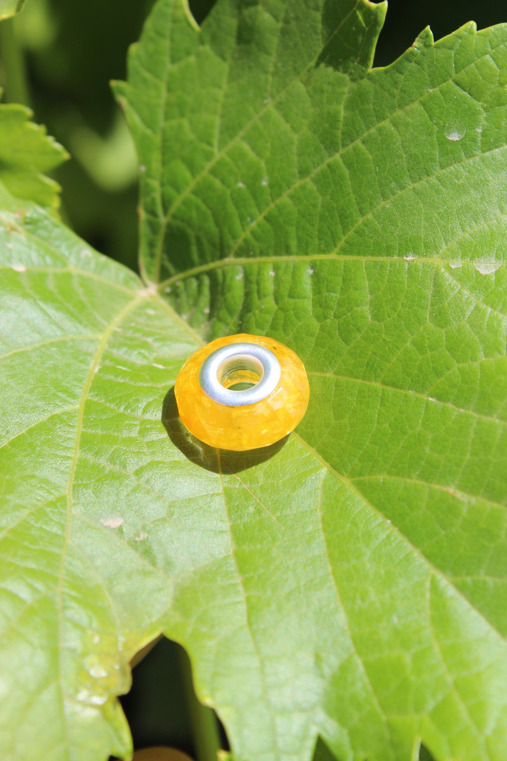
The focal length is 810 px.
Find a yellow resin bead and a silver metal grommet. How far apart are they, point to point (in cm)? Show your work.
Yellow resin bead: pixel (248, 415), depth ~ 8.3 cm
Silver metal grommet: pixel (233, 368), depth ~ 9.1 cm
Gap across the image ~ 0.5 cm
Depth gap = 9.1 - 8.3 = 0.8 cm
Total distance = sqrt(gap across the image**2 + depth gap**2) = sqrt(0.5**2 + 0.8**2) = 0.9 cm
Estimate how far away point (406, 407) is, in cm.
8.5
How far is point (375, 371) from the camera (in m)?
0.087
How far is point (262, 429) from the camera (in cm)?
8.4
